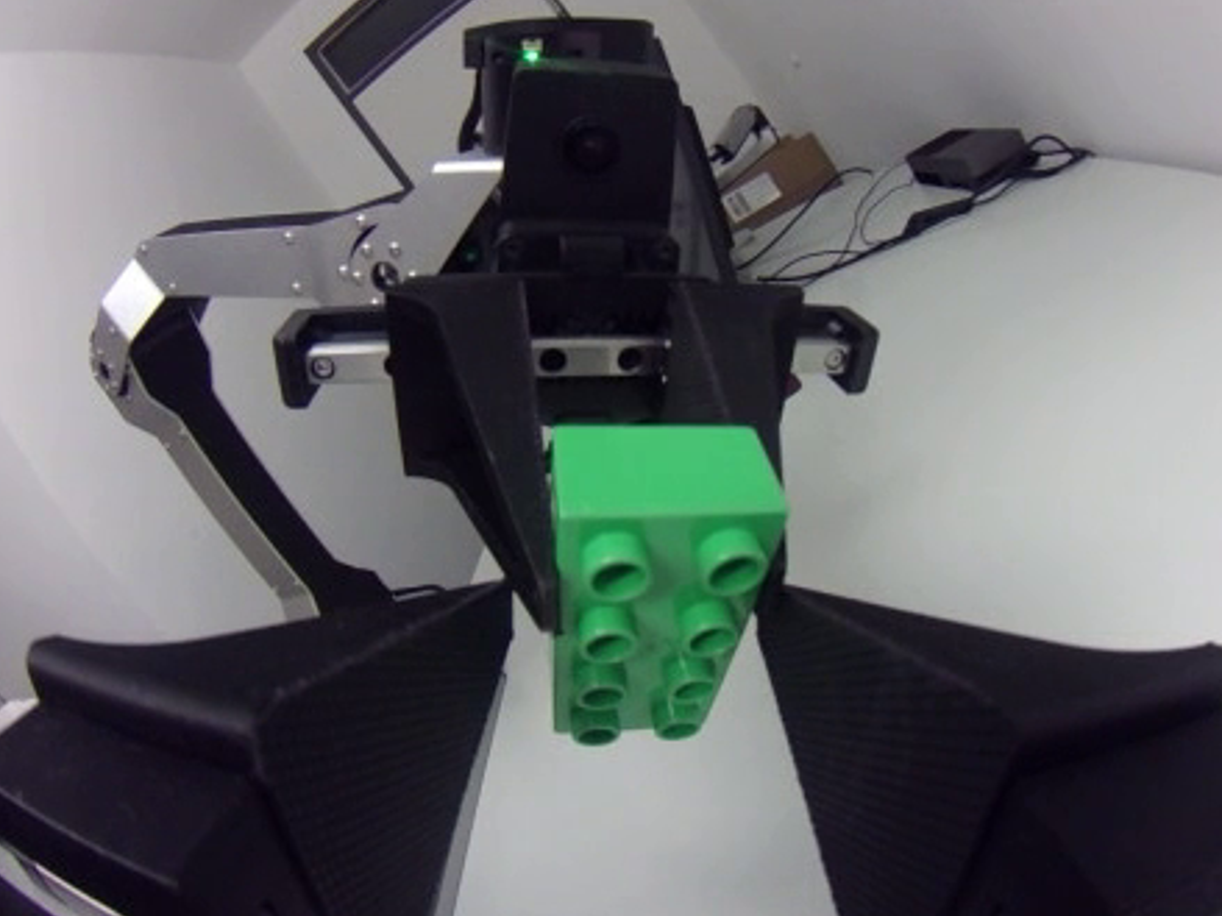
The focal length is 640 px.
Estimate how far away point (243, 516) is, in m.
0.405
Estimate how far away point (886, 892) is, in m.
0.061
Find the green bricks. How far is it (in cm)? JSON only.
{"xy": [661, 599], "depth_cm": 9.0}
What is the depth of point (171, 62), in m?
1.694
